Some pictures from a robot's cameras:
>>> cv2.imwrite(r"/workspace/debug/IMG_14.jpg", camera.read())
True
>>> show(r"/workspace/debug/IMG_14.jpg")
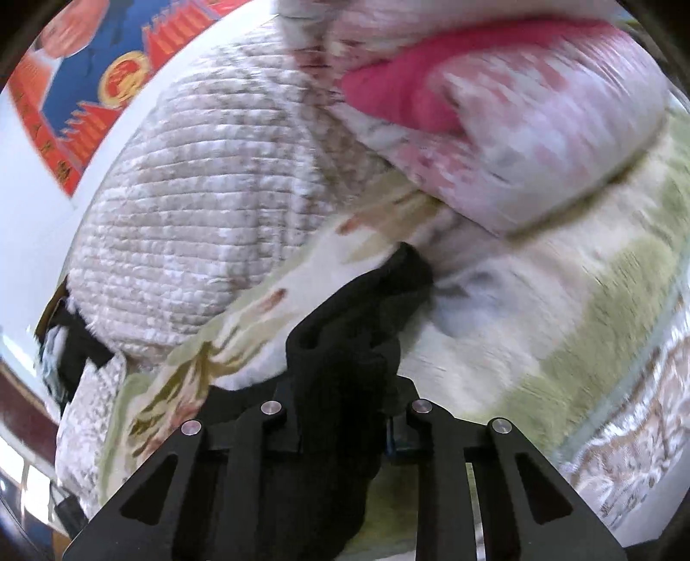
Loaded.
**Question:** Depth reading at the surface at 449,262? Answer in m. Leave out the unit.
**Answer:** 0.225

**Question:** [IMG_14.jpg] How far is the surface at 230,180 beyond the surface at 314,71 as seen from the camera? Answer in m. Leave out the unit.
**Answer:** 0.119

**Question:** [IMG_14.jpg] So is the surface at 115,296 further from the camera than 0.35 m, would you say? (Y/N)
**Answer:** Y

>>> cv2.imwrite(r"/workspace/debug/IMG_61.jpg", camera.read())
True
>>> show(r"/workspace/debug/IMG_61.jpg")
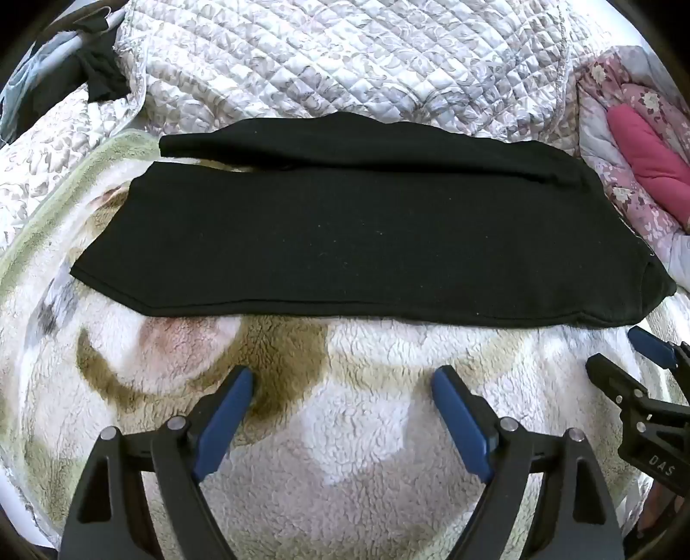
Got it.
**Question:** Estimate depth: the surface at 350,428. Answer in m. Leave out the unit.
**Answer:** 0.098

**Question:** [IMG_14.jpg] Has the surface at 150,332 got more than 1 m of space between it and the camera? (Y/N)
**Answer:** N

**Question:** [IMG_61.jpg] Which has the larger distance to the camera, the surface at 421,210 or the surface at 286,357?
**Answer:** surface at 421,210

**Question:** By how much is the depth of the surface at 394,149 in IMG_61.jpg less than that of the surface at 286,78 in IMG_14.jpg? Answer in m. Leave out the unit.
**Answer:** 0.140

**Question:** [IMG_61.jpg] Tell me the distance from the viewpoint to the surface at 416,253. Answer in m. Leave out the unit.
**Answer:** 0.152

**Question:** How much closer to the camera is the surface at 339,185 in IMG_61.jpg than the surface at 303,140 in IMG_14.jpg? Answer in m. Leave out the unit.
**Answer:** 0.228

